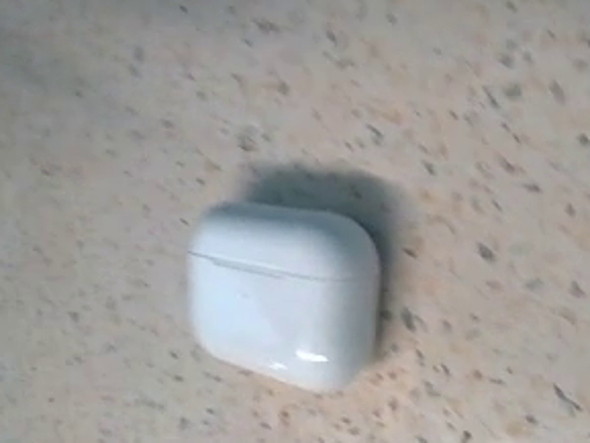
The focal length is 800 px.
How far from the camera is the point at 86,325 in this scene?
297 millimetres

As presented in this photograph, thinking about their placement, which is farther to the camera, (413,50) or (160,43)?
(160,43)

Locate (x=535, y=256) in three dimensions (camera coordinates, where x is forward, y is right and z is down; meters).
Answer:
(0.174, 0.050, 0.007)

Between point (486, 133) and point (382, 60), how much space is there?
3.4 centimetres

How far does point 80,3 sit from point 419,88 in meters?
0.161

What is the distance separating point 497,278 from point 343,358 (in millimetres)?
39

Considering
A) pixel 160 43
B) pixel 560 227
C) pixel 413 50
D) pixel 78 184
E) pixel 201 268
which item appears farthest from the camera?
pixel 78 184

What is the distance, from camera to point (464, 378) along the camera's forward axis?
0.610ft

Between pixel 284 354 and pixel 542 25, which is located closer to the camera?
pixel 542 25

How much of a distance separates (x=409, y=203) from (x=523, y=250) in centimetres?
3.1

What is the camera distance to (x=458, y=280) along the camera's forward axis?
0.187 metres

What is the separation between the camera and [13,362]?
0.340 m

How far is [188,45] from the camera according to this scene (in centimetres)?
25.2

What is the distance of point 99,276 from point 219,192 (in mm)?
75

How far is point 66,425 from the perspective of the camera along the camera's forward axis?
309 mm

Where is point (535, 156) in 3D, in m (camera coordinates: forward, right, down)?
(0.173, 0.050, -0.014)

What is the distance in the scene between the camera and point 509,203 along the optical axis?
0.177 meters

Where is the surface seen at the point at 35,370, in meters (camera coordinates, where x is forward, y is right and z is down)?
(0.325, -0.108, 0.062)

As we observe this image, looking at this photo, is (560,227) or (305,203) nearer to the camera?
(560,227)

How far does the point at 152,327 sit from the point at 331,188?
92 millimetres

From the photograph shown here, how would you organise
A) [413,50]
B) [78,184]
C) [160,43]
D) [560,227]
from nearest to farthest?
[560,227] < [413,50] < [160,43] < [78,184]

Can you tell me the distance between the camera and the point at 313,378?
0.626 ft

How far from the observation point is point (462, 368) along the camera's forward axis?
186 millimetres
